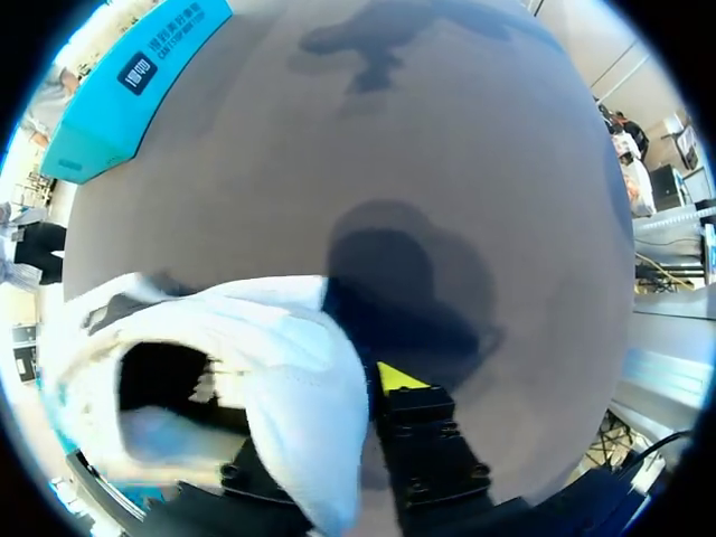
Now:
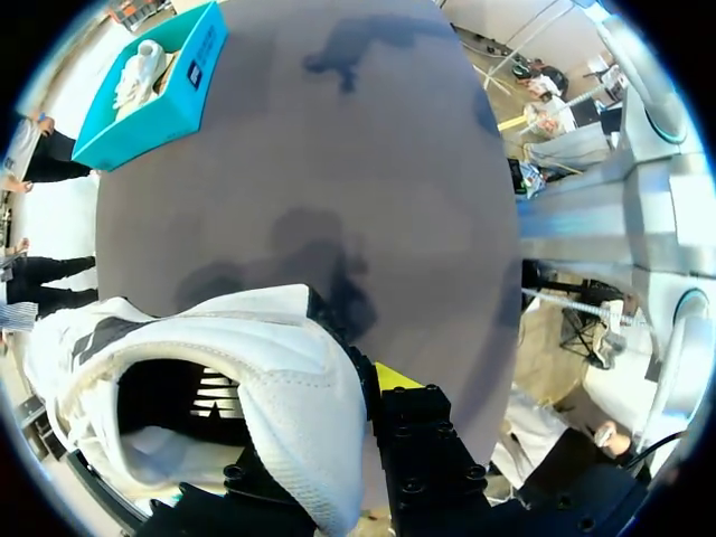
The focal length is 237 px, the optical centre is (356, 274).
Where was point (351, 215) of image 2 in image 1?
hidden
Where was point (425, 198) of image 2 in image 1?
[487, 392]
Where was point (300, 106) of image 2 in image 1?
[260, 120]
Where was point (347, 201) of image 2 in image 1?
hidden
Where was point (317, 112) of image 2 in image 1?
[287, 133]
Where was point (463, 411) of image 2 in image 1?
out of view
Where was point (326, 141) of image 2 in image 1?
[283, 211]
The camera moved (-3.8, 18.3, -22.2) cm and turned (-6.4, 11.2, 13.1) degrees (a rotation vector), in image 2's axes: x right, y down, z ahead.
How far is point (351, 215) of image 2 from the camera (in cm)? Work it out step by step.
Match in image 1: hidden, so can't triangulate
Estimated depth: about 37.4 cm
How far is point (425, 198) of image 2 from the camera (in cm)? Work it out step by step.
Match in image 1: (487, 392)
Lens distortion: too large to triangulate
Estimated depth: about 38.9 cm
